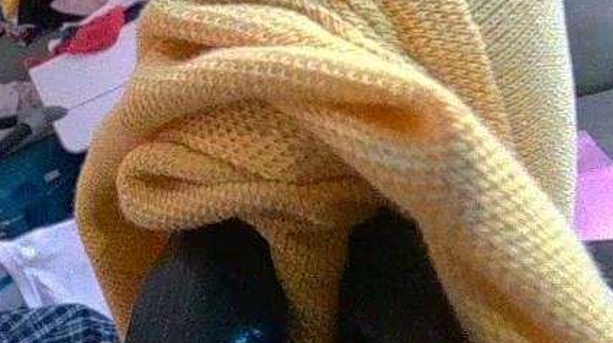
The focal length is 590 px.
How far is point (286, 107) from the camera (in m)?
0.061
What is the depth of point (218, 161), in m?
0.064
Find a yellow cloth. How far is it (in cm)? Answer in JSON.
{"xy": [357, 54], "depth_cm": 6.1}
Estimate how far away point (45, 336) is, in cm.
56.9
